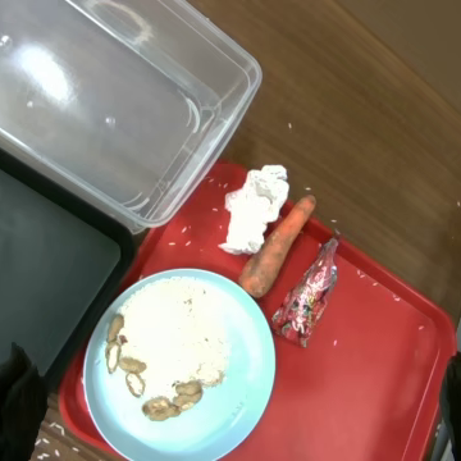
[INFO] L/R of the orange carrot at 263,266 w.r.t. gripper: right
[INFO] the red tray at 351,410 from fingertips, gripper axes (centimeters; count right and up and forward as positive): [+12.4, -32.0, +26.5]
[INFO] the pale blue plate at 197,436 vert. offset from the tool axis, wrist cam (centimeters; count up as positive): -28.3
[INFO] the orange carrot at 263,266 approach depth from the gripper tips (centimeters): 29.3
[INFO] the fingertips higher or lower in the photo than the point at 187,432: higher
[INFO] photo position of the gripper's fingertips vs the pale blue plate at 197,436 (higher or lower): higher
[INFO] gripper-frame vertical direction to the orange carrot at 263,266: down
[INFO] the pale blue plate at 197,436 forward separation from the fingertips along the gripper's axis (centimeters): 20.3
